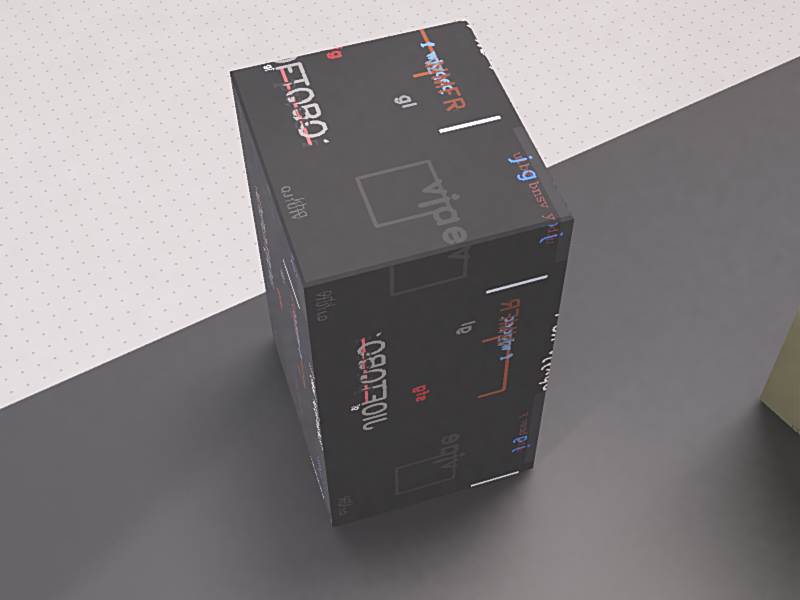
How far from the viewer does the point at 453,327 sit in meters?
0.303

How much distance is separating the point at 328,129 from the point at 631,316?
6.37 inches

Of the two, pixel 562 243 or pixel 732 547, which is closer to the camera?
pixel 562 243

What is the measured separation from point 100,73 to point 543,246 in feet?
5.472

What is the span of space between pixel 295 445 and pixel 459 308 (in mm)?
113

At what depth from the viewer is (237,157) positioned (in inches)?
68.12

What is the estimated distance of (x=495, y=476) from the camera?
37.7 cm

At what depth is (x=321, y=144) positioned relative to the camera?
297mm

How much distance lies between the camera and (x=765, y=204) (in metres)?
0.449

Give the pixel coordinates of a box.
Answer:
(404,262)

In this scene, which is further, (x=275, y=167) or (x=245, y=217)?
(x=245, y=217)

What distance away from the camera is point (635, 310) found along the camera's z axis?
0.419 metres

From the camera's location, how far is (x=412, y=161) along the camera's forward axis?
0.963ft

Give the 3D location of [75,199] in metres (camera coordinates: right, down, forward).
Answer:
(-0.462, -0.143, 1.684)

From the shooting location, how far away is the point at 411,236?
27.9 cm

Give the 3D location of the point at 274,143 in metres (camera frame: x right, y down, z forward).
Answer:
(-0.032, -0.039, 0.298)

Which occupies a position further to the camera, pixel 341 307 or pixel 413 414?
pixel 413 414

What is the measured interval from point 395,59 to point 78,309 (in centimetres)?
132.2
